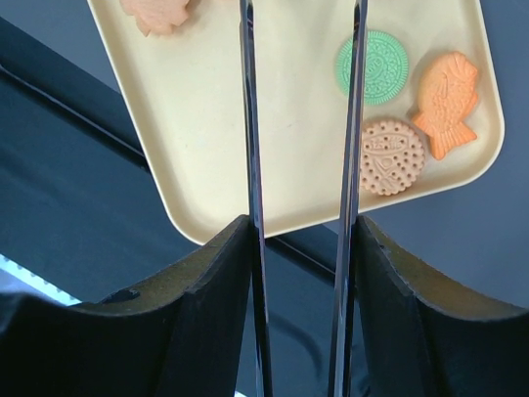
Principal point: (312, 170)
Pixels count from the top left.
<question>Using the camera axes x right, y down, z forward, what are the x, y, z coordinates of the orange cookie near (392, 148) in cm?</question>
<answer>(4.9, -1.4, 23.7)</answer>
